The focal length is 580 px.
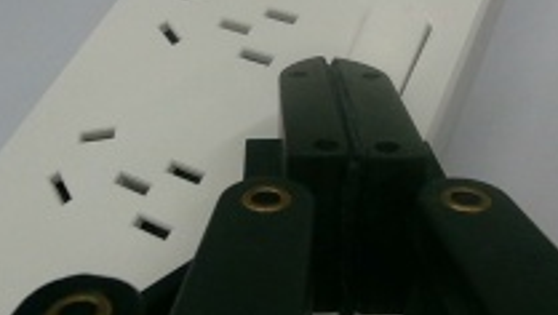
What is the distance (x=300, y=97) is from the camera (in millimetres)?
97

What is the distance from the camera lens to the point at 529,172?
13.2cm

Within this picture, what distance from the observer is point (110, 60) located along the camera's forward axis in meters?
0.135

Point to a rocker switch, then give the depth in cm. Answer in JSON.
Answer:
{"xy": [396, 46], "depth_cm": 12.3}

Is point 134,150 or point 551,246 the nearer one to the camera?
point 551,246

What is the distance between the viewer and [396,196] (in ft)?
0.268

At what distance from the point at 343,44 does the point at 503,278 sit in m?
0.075

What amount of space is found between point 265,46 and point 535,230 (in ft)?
0.250

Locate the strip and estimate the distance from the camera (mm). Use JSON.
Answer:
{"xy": [257, 44], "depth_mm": 130}

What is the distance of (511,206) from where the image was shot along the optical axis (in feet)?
0.246

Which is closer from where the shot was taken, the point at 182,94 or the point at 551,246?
the point at 551,246

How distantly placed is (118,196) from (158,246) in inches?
0.57

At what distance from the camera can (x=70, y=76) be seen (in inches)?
5.27

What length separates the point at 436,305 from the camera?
7.5 centimetres

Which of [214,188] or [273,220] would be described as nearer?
[273,220]

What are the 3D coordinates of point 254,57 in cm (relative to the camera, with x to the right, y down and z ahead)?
(-0.5, -2.3, 13.0)

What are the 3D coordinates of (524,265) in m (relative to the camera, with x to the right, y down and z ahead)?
(0.027, 0.012, 0.064)

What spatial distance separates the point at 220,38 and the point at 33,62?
75 millimetres

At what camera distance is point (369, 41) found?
0.125 meters
